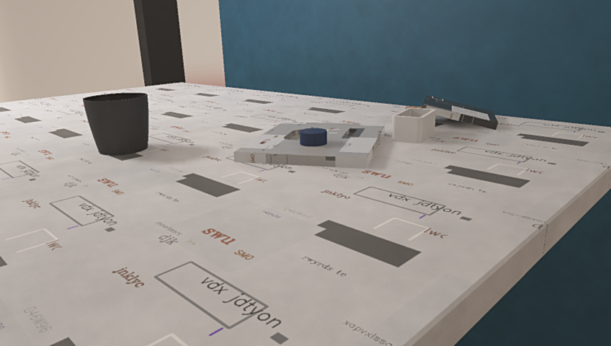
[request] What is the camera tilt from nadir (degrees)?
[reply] roughly 73 deg
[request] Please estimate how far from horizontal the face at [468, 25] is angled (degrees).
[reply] roughly 90 deg
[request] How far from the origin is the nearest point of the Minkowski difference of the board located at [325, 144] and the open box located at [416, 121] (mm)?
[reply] roughly 15mm
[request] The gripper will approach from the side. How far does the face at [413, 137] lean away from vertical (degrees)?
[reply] roughly 0 deg
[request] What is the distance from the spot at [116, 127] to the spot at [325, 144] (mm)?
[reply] roughly 260mm
